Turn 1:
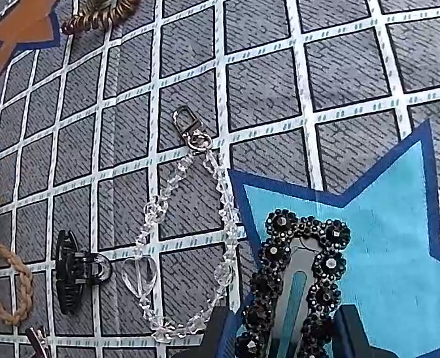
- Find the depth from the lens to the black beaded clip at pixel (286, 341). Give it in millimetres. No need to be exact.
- 105 mm.
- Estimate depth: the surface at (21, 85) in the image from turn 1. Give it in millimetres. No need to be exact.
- 281 mm.
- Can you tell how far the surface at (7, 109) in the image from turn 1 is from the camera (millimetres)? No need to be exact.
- 282 mm.
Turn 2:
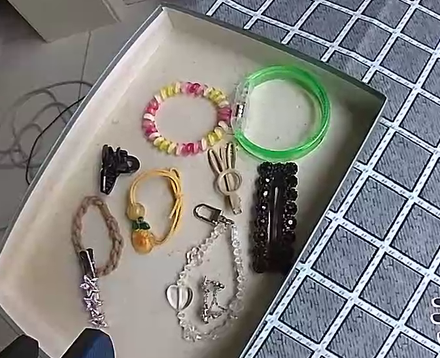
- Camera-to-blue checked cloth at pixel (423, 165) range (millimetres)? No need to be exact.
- 276 mm.
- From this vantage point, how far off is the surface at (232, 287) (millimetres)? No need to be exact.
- 278 mm.
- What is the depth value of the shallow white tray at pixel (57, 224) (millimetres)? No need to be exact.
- 325 mm.
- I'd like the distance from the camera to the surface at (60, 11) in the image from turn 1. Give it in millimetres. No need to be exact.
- 284 mm.
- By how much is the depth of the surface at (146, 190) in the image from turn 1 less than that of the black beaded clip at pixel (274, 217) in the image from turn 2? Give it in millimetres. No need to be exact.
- 83 mm.
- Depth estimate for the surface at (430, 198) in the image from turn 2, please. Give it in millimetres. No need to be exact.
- 268 mm.
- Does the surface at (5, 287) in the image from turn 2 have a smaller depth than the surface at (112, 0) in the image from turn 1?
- No.
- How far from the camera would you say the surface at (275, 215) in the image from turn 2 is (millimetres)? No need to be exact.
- 280 mm.
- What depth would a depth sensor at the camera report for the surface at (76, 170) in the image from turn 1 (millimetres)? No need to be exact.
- 223 mm.
